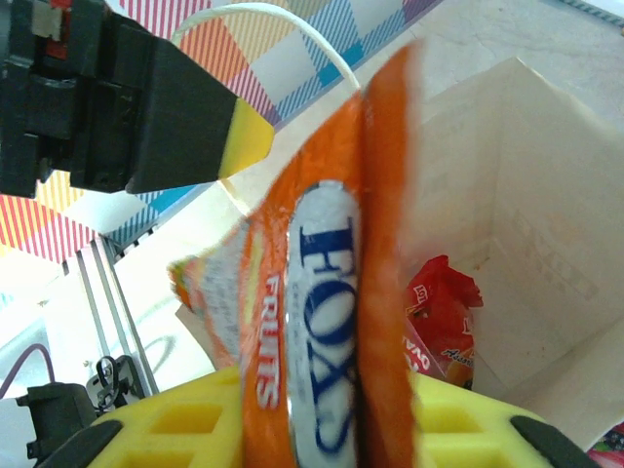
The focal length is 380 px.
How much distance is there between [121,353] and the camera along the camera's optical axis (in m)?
0.51

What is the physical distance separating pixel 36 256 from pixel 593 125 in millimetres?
692

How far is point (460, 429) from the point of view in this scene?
0.07 m

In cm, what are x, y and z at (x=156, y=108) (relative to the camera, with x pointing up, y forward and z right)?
(4.7, 14.2, -5.6)

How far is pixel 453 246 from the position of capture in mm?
327

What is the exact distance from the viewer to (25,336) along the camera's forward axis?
58.9 cm

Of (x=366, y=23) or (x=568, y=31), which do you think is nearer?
(x=568, y=31)

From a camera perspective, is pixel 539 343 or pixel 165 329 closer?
pixel 539 343

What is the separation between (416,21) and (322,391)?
2.113 ft

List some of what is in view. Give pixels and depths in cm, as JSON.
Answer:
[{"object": "held orange packet", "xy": [331, 283], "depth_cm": 5.3}]

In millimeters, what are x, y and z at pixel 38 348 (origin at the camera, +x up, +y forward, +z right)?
(-170, 570, -404)

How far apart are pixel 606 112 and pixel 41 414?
645 mm

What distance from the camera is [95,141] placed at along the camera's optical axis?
0.471 ft

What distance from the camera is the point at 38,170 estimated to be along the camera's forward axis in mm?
123

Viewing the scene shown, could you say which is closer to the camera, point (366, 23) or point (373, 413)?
point (373, 413)

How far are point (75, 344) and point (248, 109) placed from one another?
0.53 m

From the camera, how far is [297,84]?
2.016 feet

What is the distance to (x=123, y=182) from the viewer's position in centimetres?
15.4
